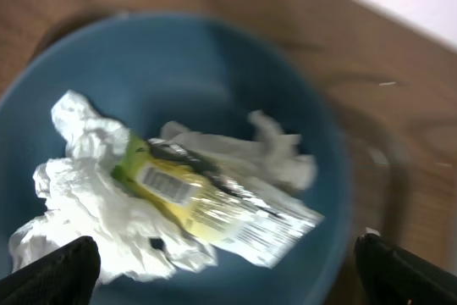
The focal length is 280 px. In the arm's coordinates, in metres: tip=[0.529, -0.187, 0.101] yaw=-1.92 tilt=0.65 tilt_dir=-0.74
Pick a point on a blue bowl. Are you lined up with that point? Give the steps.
Blue bowl: pixel (308, 111)
Where the gripper would land if it went straight down: (191, 226)
Offset right in the image ≈ 0.071 m
Offset up in the image ≈ 0.072 m
Image right, in the arm's axes = (cos(yaw), sin(yaw)) = (cos(-1.92), sin(-1.92)) = (-0.342, -0.940)
Image up, in the arm's axes = (-sin(yaw), cos(yaw)) = (0.940, -0.342)
Move = offset right × image right + offset up × image up = 0.071 × (-0.342, -0.940) + 0.072 × (0.940, -0.342) = (0.043, -0.091) m
New position = tip + move = (0.529, -0.187) + (0.043, -0.091) = (0.572, -0.278) m
Length of the move = √(0.043² + (-0.091)²) = 0.101 m
Lined up (within 0.02 m)? 0.101 ≥ 0.02, so no
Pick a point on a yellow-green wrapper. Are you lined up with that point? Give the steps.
Yellow-green wrapper: pixel (199, 195)
Where the gripper would land if it went straight down: (191, 226)
Offset right in the image ≈ 0.002 m
Offset up in the image ≈ 0.018 m
Image right, in the arm's axes = (cos(yaw), sin(yaw)) = (cos(-1.92), sin(-1.92)) = (-0.342, -0.940)
Image up, in the arm's axes = (-sin(yaw), cos(yaw)) = (0.940, -0.342)
Move = offset right × image right + offset up × image up = 0.002 × (-0.342, -0.940) + 0.018 × (0.940, -0.342) = (0.016, -0.008) m
New position = tip + move = (0.529, -0.187) + (0.016, -0.008) = (0.545, -0.195) m
Length of the move = √(0.016² + (-0.008)²) = 0.018 m
Lined up (within 0.02 m)? 0.018 < 0.02, so yes
